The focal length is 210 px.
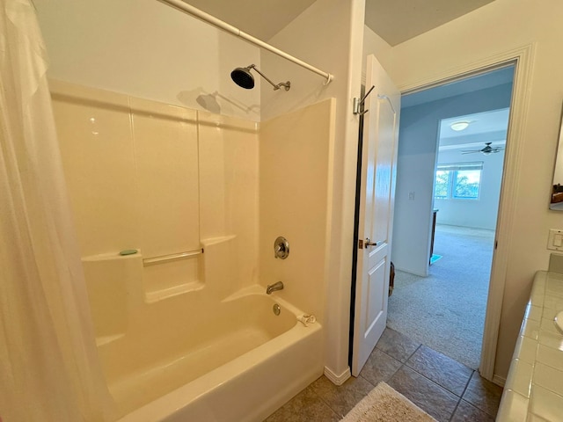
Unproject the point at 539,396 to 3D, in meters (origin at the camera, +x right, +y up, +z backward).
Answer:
(0.60, -0.43, -0.50)

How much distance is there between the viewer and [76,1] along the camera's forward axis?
3.85 feet

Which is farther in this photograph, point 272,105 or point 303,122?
point 272,105

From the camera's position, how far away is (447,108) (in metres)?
2.76

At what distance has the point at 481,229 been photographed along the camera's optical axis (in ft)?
20.2

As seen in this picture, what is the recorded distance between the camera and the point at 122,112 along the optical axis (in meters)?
1.31

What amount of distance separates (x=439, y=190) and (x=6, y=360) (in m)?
8.88

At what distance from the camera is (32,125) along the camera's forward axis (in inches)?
23.9

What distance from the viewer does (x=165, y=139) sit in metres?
1.46

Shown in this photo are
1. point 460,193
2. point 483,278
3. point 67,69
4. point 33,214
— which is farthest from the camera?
point 460,193

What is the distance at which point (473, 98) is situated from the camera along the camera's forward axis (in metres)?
2.56

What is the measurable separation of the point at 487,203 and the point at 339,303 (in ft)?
24.0

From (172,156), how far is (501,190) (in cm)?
216

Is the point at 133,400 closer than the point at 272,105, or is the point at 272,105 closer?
the point at 133,400

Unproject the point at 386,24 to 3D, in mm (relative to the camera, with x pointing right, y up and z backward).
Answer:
(781, 1389, -1591)

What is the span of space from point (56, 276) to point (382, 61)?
2.37m

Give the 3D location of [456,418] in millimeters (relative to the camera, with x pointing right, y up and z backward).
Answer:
(981, -1168, -1202)

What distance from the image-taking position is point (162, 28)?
1.43 meters

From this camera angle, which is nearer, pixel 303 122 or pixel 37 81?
pixel 37 81

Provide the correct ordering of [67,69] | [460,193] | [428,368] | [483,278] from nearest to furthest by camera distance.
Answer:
[67,69] → [428,368] → [483,278] → [460,193]

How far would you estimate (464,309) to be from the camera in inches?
88.9

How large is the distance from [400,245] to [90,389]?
11.4 ft

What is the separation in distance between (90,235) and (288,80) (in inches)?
66.4
